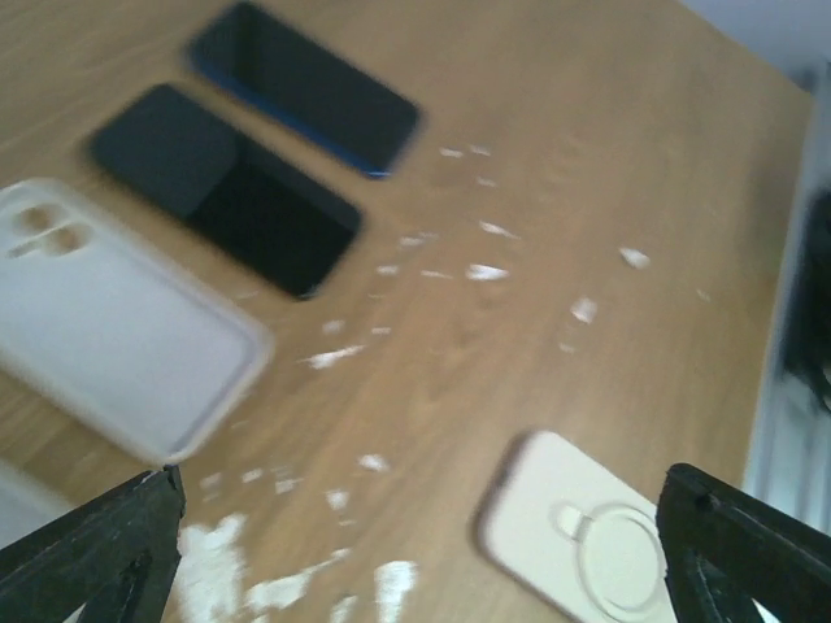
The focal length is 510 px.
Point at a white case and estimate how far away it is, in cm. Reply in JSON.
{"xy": [111, 330], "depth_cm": 24.1}
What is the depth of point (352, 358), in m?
0.274
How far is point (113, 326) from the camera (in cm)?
24.2
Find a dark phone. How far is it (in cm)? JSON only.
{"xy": [195, 165], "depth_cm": 28.0}
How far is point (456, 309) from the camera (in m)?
0.304
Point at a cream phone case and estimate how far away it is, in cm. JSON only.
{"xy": [564, 526], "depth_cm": 26.7}
